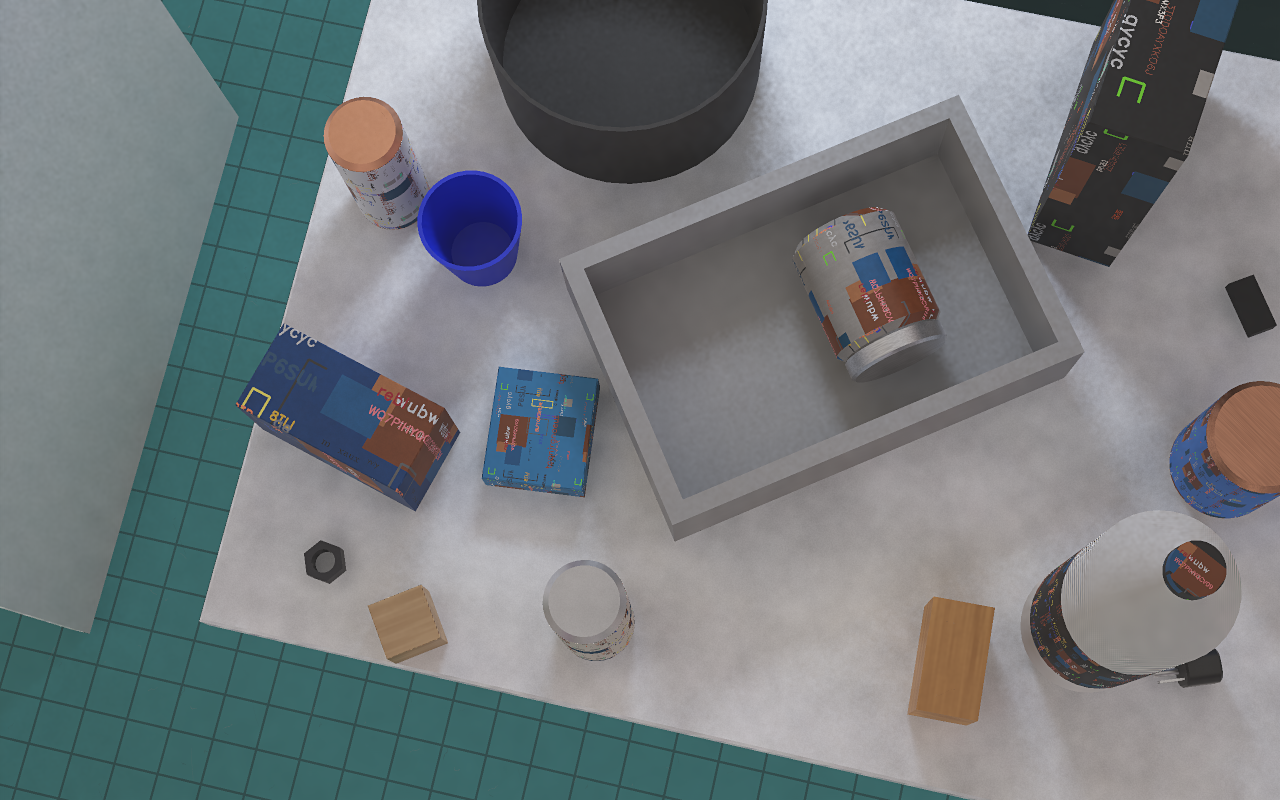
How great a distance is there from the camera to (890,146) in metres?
1.31

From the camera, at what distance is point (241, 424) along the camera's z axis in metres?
2.04

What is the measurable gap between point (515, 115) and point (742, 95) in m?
0.17

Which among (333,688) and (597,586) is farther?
(333,688)

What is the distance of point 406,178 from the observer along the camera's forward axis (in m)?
1.30

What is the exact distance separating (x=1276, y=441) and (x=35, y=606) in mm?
1181

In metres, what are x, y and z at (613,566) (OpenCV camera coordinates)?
(-0.019, 0.116, 1.323)

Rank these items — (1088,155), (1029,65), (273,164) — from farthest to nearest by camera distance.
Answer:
(273,164) > (1029,65) > (1088,155)

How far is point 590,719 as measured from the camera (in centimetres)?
195.4

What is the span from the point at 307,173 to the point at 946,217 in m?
0.95

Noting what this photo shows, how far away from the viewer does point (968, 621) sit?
1.25 m

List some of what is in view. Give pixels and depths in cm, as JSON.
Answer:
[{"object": "jar", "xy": [869, 293], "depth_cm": 127.6}, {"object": "nut", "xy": [314, 555], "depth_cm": 132.2}]

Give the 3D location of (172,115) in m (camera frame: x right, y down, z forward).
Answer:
(-0.473, -0.288, 1.912)

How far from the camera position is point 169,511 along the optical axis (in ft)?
6.62

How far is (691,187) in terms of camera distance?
138.2 cm

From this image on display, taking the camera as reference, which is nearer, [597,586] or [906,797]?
[597,586]

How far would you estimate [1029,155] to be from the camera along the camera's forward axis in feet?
4.52

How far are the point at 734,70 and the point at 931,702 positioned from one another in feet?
1.59
